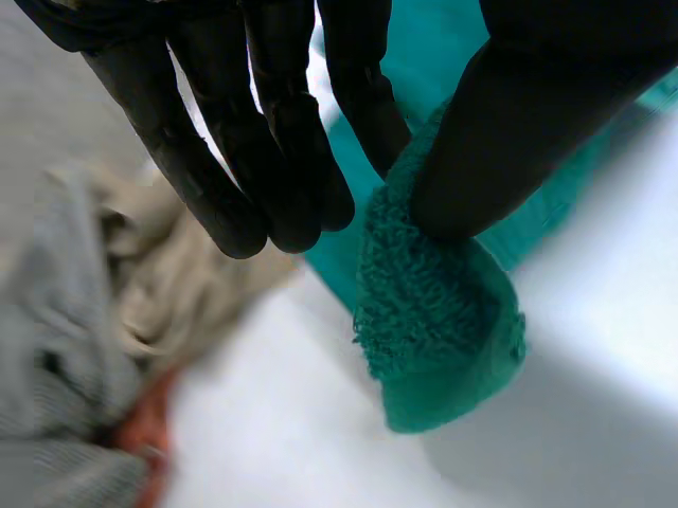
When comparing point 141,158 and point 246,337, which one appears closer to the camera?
point 246,337

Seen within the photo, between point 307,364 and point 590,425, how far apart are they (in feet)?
0.53

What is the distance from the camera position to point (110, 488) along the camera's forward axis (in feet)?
0.79

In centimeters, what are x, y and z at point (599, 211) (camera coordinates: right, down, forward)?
(12.5, -2.3, 20.0)

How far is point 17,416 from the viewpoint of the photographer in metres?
0.24

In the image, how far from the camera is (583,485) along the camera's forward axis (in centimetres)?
16.8

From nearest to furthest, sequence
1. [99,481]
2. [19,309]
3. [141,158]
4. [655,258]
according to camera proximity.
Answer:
[655,258]
[99,481]
[19,309]
[141,158]

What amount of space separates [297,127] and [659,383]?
0.566 feet

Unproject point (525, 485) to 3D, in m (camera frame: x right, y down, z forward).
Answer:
(0.080, 0.099, 0.178)

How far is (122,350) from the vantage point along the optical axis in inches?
10.28

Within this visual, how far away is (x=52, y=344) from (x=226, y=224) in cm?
20.1

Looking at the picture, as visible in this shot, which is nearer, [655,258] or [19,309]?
[655,258]

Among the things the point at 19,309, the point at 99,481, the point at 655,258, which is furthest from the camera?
the point at 19,309

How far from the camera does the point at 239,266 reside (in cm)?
28.8

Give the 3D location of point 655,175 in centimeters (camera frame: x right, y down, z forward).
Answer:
(14.8, -3.9, 19.3)

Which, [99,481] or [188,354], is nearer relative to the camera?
[99,481]

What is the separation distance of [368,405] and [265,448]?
0.258ft

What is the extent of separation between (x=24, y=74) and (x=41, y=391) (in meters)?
0.47

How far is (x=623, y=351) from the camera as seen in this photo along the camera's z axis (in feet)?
0.57

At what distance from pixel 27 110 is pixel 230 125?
0.58m

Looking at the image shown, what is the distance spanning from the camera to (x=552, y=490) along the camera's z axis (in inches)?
6.80

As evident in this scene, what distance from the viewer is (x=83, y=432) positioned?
25.8 centimetres

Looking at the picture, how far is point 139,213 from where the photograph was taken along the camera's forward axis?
0.914ft
